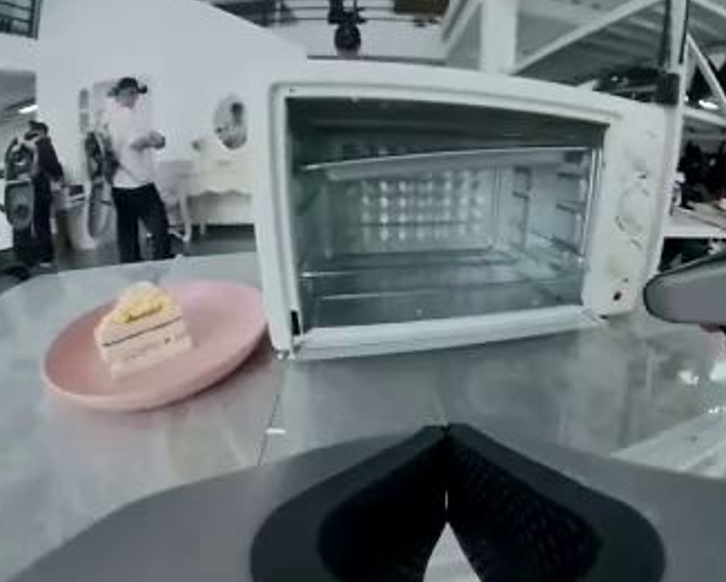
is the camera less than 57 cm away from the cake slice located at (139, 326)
yes
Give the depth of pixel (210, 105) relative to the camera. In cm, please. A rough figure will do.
approx. 330 cm
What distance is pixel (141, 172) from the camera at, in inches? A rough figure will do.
approx. 135 in
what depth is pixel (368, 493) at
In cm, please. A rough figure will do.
approx. 7 cm
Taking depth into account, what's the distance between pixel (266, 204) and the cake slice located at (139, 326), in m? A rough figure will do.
approx. 0.18 m
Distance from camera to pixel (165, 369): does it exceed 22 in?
no
